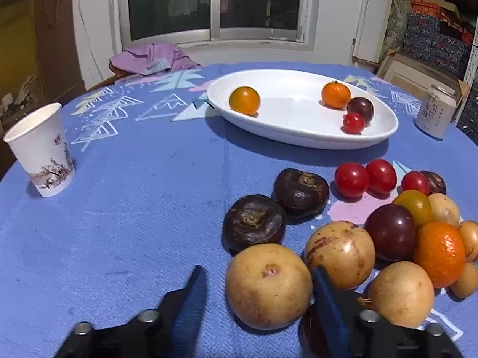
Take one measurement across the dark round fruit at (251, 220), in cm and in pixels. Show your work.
Actual size ≈ 4.0 cm
Edge pixels: (222, 227), (285, 214)
Size in the image = √((285 − 222)² + (227 − 214)²) = 64 px
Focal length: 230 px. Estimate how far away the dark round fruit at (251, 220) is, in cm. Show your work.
Distance = focal length × actual size ÷ size in the image = 230 × 4.0 ÷ 64 = 14.4 cm
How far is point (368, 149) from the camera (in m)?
0.255
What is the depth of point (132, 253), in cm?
14.6
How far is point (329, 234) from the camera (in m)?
0.128
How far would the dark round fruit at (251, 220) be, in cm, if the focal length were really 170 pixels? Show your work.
Distance = focal length × actual size ÷ size in the image = 170 × 4.0 ÷ 64 = 10.6 cm
